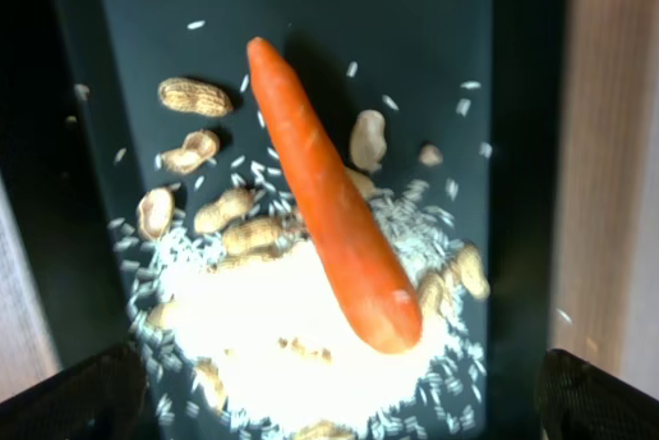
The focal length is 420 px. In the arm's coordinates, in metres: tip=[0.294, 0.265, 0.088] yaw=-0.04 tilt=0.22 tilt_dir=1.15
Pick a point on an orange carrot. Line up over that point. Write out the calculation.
Orange carrot: pixel (368, 276)
Spot straight below the gripper: (325, 263)
Offset right in the image ≈ 0.016 m
Offset up in the image ≈ -0.004 m
Image right, in the arm's axes = (cos(yaw), sin(yaw)) = (cos(-0.04), sin(-0.04)) = (0.999, -0.040)
Image up, in the arm's axes = (-sin(yaw), cos(yaw)) = (0.040, 0.999)
Move = offset right × image right + offset up × image up = 0.016 × (0.999, -0.040) + (-0.004) × (0.040, 0.999) = (0.016, -0.005) m
Target = tip + move = (0.294, 0.265) + (0.016, -0.005) = (0.310, 0.260) m
Length of the move = √(0.016² + (-0.005)²) = 0.017 m
Already lined up (within 0.02 m)? 0.017 < 0.02, so yes
